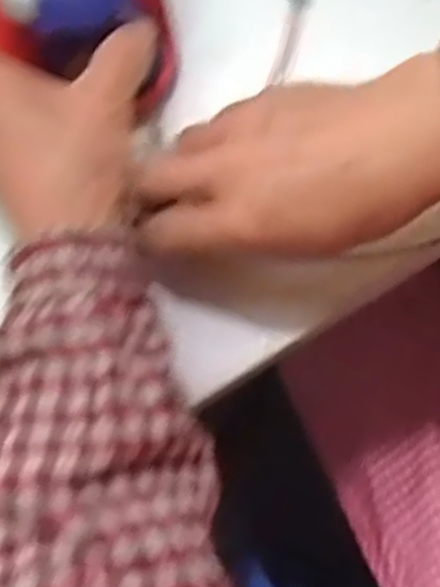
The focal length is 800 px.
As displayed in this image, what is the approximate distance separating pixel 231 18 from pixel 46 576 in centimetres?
29.6

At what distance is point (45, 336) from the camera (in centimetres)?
28.8

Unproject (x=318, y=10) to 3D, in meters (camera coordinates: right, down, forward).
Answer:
(0.054, -0.156, 0.421)

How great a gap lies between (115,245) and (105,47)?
0.317 ft

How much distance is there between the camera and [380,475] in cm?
48.9

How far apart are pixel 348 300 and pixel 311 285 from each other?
0.018 meters

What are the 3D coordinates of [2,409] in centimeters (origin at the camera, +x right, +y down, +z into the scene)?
(-7.2, 3.7, 29.2)

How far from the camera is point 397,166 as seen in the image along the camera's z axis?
0.282m

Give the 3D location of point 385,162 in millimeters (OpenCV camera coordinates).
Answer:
(60, -47, 283)

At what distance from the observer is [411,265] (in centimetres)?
36.5

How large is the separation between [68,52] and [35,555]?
20.2 cm

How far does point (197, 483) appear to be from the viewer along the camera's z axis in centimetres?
30.9

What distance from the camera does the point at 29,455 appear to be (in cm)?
27.6

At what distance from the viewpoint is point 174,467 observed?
301 mm

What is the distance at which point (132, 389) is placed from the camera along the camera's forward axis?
0.940ft

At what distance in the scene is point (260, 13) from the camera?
43.1cm
